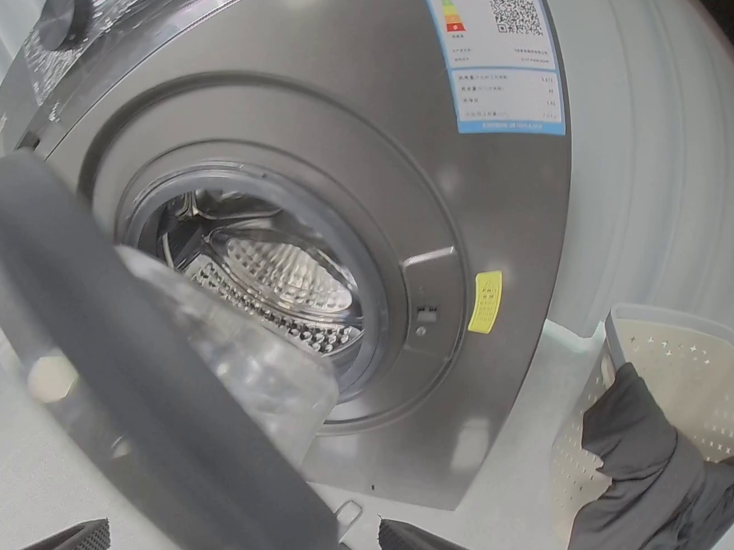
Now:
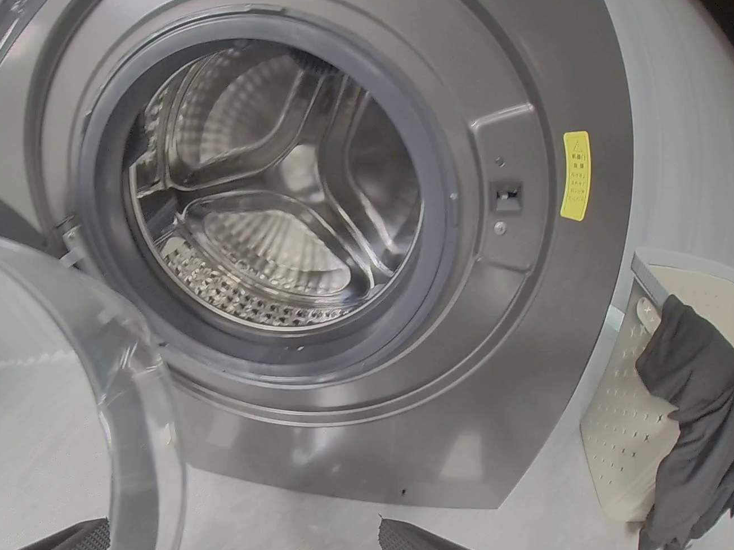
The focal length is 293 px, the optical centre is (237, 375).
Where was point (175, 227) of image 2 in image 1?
[202, 247]
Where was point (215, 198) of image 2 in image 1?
[235, 228]
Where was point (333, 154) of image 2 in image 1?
hidden
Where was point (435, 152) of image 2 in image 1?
[372, 281]
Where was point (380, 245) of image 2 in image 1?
hidden
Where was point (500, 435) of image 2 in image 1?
[440, 458]
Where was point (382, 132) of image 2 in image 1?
hidden
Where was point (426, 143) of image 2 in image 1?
[366, 275]
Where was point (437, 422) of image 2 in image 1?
[388, 442]
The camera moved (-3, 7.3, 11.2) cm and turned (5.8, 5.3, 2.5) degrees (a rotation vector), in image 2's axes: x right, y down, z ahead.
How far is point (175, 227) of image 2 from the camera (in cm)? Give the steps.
In image 1: (202, 247)
Lens distortion: too large to triangulate
Estimated depth ~ 51.6 cm
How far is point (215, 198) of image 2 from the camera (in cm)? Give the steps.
In image 1: (235, 228)
Lens distortion: too large to triangulate
Estimated depth ~ 47.5 cm
